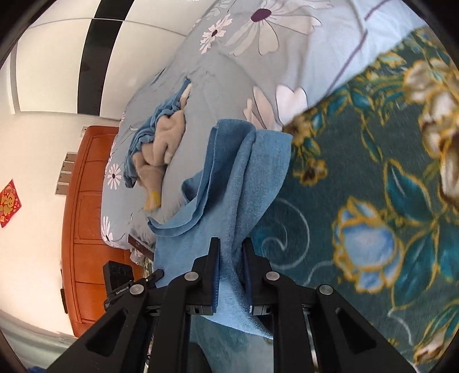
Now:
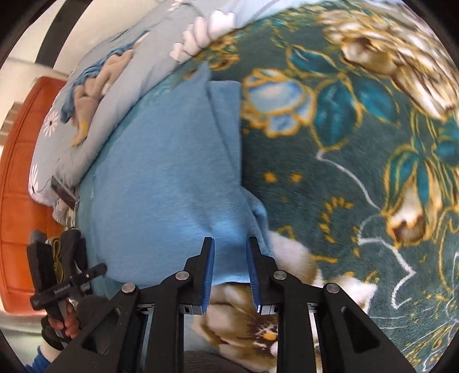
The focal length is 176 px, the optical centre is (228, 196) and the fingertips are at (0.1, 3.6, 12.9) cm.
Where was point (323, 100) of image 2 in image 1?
[409, 260]
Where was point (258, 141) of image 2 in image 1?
[347, 293]
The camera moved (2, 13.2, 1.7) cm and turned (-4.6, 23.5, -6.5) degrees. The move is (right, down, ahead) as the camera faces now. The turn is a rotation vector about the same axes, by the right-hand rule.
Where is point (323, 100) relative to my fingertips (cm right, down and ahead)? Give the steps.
Match in image 1: (409, 260)
Lens distortion: too large to triangulate
Estimated depth ~ 11.0 cm
Right of the camera ~ 7.5 cm
Down from the camera ~ -7.6 cm
Offset = (right, down, depth) - fingertips = (7.5, -7.6, 11.0) - (0.1, 3.6, 12.9) = (7.4, -11.2, -1.9) cm
Between the fingers? no
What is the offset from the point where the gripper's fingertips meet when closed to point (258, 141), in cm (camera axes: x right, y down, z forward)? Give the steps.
Match in image 1: (347, 293)
Lens distortion: too large to triangulate
Estimated depth ~ 13.7 cm
Right of the camera = (x - centre x) * depth / focal length = (258 - 228) * 13.7 / 176 = 2.3 cm
Down from the camera = (y - centre y) * depth / focal length = (141 - 196) * 13.7 / 176 = -4.3 cm
Offset = (right, down, depth) - fingertips = (2.3, -4.3, 13.7) - (0.1, 3.6, 12.9) = (2.2, -7.9, 0.8) cm
Between the fingers? no
